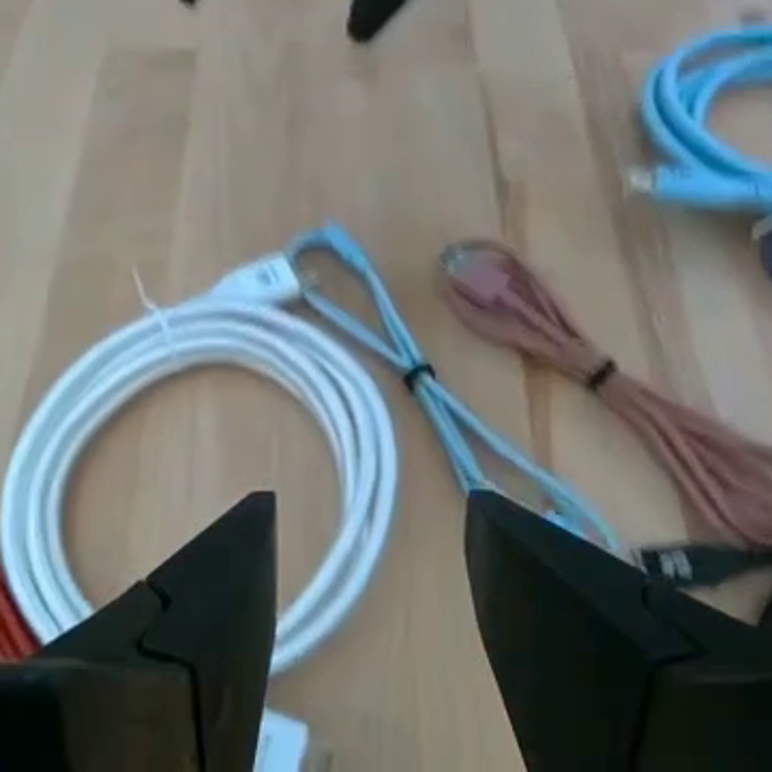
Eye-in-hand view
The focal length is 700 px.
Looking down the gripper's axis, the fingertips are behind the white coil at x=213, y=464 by 4.9in.
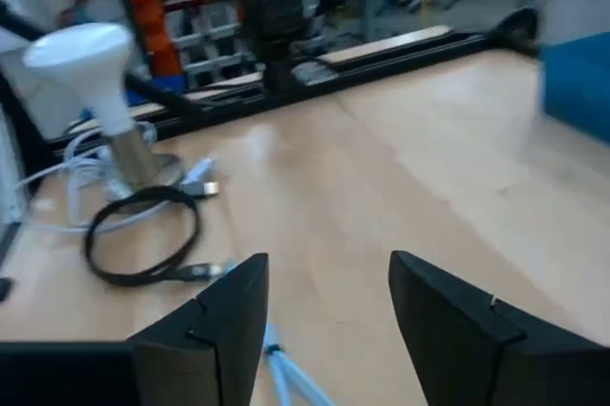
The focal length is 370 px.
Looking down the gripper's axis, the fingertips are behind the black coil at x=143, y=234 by 9.5in.
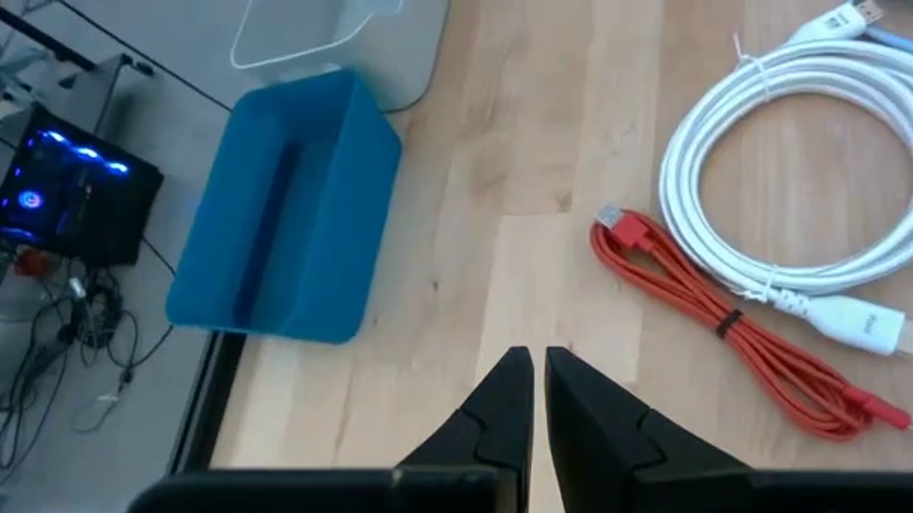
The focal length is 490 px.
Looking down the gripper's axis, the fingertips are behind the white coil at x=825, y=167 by 6.1in.
